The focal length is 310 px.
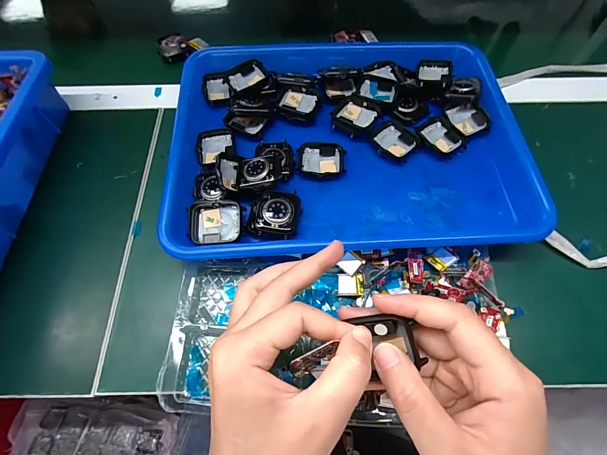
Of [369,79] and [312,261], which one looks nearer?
[312,261]

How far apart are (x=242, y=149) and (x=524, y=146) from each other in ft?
0.86

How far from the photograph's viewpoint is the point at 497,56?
2.616 ft

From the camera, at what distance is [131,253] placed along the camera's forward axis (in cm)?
28.8

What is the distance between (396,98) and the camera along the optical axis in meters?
0.33

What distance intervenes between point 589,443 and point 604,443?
0.02m

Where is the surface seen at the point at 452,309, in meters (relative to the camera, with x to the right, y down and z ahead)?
(0.074, 0.041, 0.157)

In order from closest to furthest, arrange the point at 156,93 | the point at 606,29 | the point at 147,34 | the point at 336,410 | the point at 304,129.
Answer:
the point at 336,410
the point at 304,129
the point at 156,93
the point at 606,29
the point at 147,34

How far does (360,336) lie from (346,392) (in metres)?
0.03

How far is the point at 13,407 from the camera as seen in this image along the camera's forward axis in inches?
31.87

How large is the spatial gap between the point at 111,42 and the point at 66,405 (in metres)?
1.26

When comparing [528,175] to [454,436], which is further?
[528,175]

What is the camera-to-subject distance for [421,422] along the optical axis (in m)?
0.14

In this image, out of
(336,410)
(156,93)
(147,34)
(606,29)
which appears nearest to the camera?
(336,410)

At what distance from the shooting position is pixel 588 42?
74.2 centimetres

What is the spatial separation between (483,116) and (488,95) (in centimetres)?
2.4

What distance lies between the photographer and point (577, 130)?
1.118ft

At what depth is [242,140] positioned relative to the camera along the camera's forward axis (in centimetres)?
31.2

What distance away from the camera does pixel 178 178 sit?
0.918 feet

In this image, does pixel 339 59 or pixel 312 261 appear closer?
pixel 312 261

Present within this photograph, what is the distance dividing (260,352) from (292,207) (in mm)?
145

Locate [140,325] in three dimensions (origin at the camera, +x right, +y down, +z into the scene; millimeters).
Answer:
(-135, 81, 260)

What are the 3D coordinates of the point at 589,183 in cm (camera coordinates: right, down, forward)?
(28.8, -4.5, 31.6)
